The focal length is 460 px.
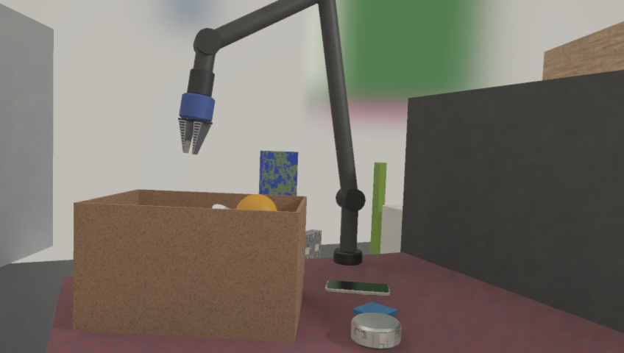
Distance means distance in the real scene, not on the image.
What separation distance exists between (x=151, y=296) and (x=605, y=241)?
0.86 m

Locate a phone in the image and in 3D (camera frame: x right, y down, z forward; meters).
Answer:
(357,287), at (0.106, 0.258, 1.072)

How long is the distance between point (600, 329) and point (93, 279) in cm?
94.1

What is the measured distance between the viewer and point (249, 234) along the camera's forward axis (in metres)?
0.77

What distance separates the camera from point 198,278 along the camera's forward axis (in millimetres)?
778

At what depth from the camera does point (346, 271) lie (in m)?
1.24

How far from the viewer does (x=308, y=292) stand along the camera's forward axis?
1.05m

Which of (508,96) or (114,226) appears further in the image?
(508,96)

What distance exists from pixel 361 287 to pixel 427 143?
53.4 cm

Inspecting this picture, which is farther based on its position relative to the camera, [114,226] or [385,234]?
[385,234]

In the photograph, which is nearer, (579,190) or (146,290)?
(146,290)

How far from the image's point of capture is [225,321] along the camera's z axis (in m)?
0.78

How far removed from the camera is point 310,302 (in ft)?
3.22

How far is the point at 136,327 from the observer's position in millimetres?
788

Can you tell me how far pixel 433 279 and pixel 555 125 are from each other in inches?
18.70

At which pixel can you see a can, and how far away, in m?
[376,331], 0.758 m

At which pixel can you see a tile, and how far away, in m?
(374, 308), 0.935 m

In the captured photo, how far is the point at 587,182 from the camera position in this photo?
3.094 feet

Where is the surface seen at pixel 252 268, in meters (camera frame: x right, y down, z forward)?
(-0.100, 0.153, 0.774)

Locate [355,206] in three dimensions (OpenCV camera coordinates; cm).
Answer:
(12.1, 8.4, 130.2)
